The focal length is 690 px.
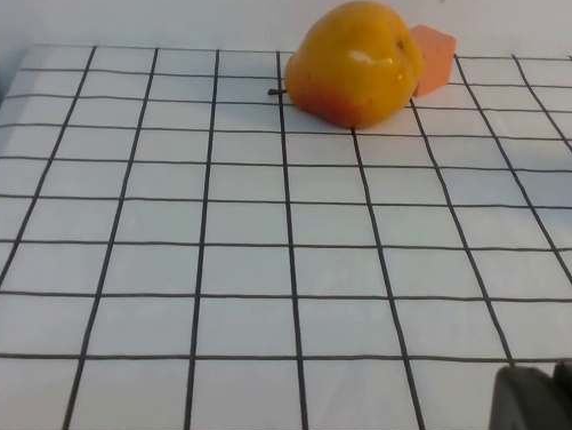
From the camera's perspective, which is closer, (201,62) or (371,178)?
(371,178)

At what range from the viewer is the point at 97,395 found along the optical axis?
0.298m

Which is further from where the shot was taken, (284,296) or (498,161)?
(498,161)

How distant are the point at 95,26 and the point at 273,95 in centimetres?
16.1

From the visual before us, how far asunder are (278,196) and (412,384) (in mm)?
154

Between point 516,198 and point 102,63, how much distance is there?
12.78 inches

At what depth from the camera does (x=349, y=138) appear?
0.479m

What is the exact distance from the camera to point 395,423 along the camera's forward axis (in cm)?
29.4

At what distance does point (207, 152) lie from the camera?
1.491 feet

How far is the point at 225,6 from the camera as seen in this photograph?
22.03 inches

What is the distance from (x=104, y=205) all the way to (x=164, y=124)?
9.7 cm

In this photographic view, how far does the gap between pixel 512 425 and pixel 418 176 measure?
1.162 ft

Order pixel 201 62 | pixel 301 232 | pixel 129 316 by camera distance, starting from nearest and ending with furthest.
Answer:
pixel 129 316
pixel 301 232
pixel 201 62

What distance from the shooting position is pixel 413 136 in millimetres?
485

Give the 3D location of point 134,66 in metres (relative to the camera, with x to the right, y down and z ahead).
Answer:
(-0.118, -0.115, 0.545)

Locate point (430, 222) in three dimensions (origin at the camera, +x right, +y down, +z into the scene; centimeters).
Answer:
(8.5, 0.4, 40.8)

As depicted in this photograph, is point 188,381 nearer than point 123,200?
Yes

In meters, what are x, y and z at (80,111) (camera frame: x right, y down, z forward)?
(-0.142, -0.072, 0.486)

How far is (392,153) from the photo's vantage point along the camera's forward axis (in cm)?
46.6

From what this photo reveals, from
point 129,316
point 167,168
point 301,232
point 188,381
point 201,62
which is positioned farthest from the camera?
point 201,62

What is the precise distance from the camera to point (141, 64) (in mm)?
547

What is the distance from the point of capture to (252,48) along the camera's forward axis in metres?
0.582

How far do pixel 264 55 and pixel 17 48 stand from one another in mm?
199
